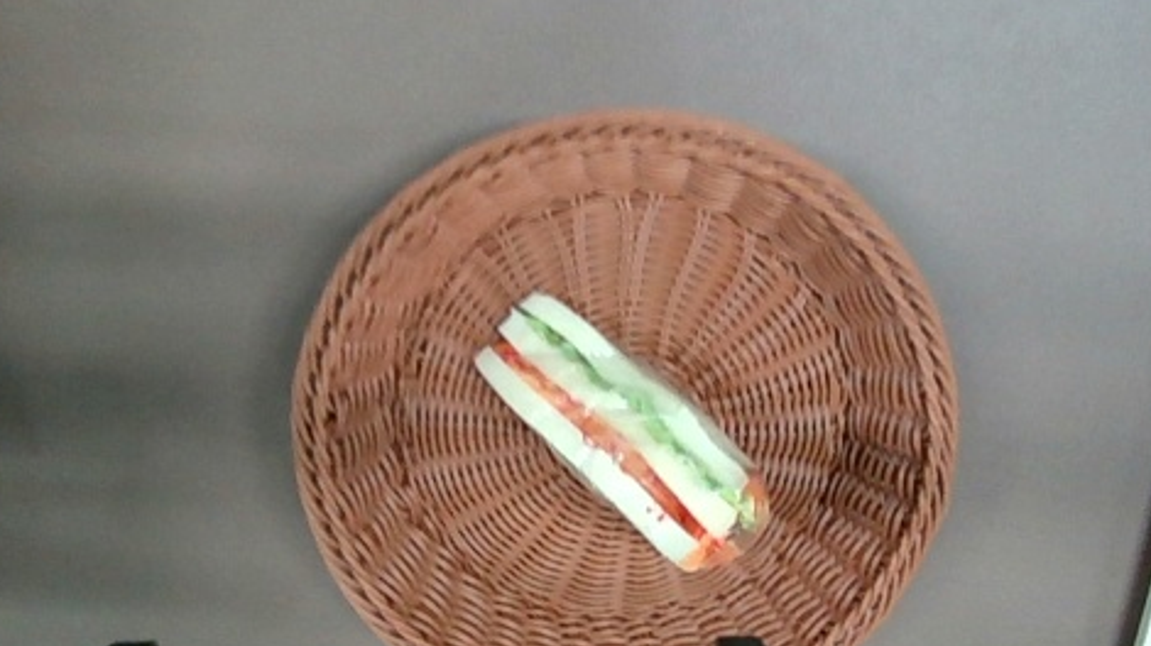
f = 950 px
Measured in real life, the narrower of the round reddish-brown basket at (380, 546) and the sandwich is the sandwich.
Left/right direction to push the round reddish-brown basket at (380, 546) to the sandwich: right.
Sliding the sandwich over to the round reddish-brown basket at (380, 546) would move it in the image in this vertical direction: down.
